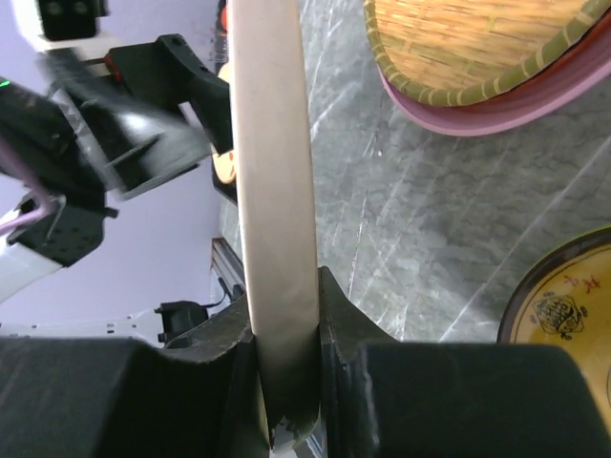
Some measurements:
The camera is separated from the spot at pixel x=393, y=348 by 3.3 cm.
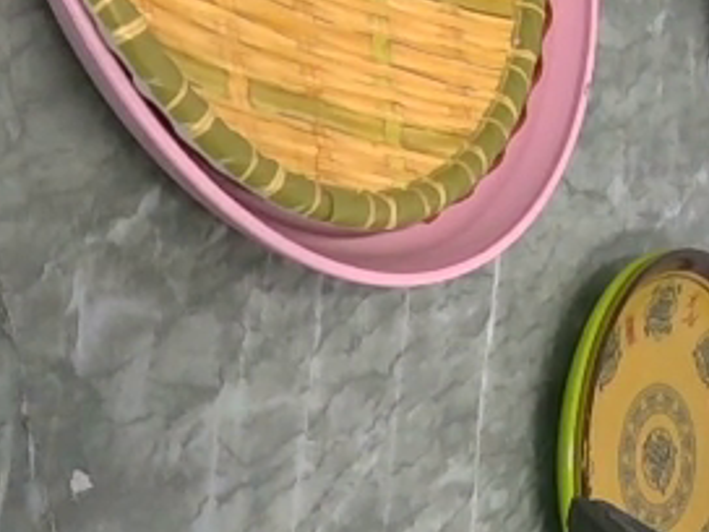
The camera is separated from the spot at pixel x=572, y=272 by 36.0 cm.
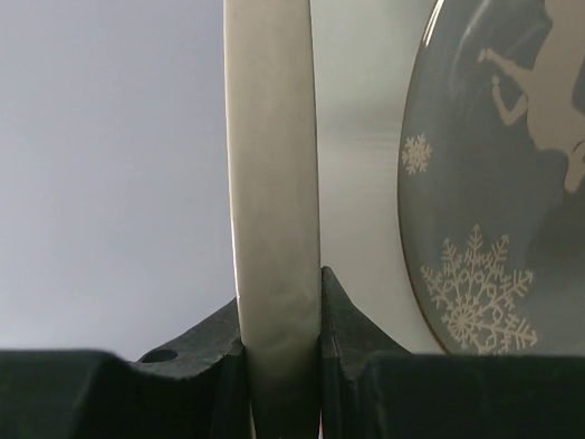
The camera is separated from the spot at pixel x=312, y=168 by 8.0 cm.
